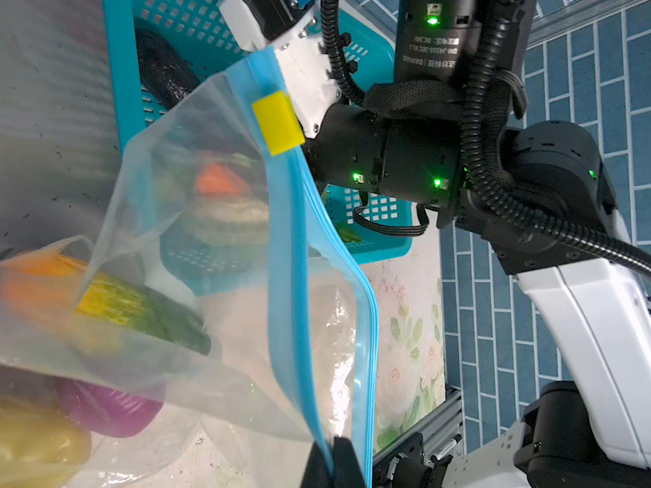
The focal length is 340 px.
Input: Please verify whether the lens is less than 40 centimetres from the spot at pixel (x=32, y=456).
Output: yes
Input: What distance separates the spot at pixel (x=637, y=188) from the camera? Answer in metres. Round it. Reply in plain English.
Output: In camera coordinates, the spot at pixel (x=637, y=188) has a depth of 0.60 metres.
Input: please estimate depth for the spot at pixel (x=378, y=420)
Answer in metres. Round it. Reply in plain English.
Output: The depth of the spot at pixel (x=378, y=420) is 0.56 metres.
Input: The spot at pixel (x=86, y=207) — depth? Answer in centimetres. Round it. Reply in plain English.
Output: Along the camera's viewing axis, the spot at pixel (x=86, y=207) is 29 centimetres out.
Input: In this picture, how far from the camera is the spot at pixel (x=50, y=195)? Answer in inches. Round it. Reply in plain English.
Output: The depth of the spot at pixel (x=50, y=195) is 11 inches.
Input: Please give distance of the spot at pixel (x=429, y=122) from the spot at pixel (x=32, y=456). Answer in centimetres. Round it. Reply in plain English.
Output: From the spot at pixel (x=429, y=122) to the spot at pixel (x=32, y=456) it is 32 centimetres.
